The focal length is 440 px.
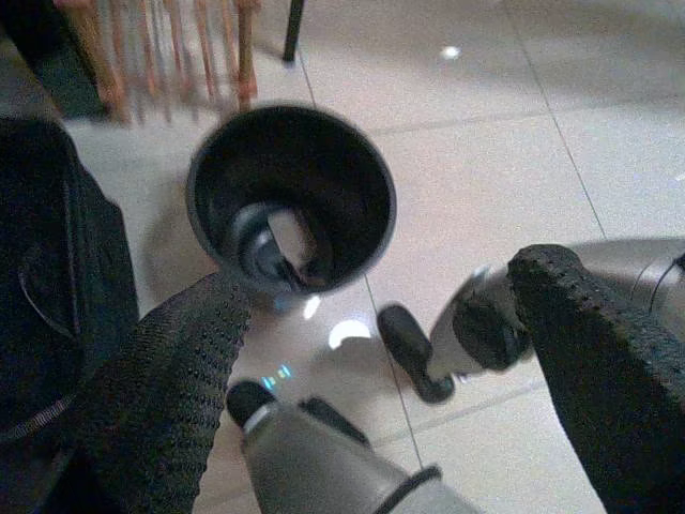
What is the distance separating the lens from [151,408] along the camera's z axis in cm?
6.3

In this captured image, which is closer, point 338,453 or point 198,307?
point 198,307

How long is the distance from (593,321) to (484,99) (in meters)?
0.912

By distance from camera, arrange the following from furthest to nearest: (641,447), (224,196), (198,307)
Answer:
(224,196)
(198,307)
(641,447)

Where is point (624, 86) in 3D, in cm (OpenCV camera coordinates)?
(62.5, -39.1, 96.6)

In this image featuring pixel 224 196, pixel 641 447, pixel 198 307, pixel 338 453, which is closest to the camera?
pixel 641 447

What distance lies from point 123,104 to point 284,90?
268 millimetres

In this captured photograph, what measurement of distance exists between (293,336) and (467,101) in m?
0.580

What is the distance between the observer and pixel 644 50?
100.1cm

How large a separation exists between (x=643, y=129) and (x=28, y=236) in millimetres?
1154

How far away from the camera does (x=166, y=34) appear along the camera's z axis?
2.377 ft

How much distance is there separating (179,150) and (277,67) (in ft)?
0.785

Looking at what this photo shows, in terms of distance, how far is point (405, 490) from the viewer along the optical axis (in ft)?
0.671

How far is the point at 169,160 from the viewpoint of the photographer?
70.5cm

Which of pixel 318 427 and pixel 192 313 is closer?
pixel 192 313

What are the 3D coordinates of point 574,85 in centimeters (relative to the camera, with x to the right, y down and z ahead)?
(49.6, -38.1, 93.7)

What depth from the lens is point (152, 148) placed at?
27.59 inches

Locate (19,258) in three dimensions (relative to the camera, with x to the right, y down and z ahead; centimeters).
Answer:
(-38.0, -0.1, 49.9)

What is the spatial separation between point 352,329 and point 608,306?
0.655 m

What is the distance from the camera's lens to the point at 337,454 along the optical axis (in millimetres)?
252

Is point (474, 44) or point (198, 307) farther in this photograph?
point (474, 44)

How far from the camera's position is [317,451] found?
0.261m

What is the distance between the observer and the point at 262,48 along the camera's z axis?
31.08 inches
